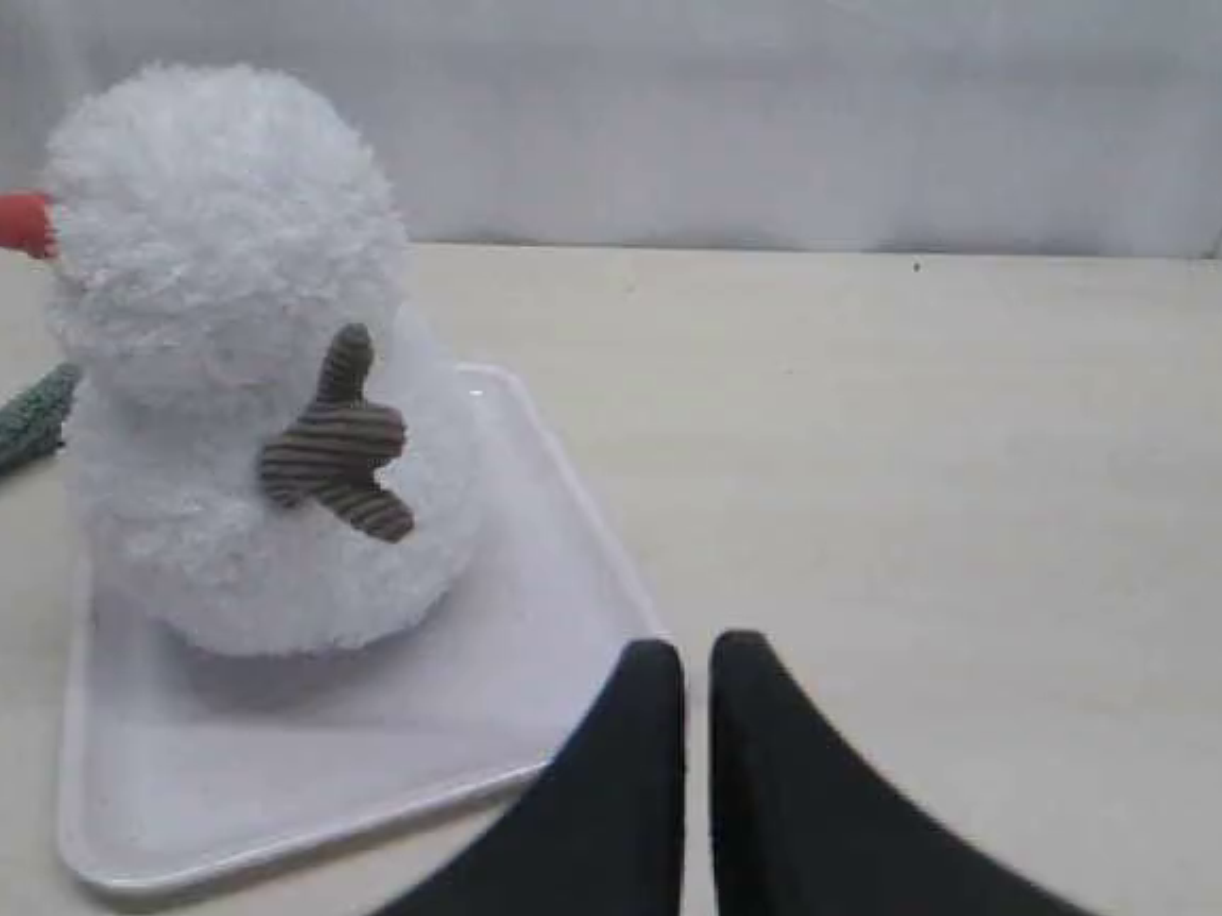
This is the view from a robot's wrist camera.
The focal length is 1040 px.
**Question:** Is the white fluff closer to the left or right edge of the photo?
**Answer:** Left.

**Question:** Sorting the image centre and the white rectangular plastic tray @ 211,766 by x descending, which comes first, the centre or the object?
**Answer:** The centre.

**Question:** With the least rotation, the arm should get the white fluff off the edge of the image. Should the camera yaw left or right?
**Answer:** Right.

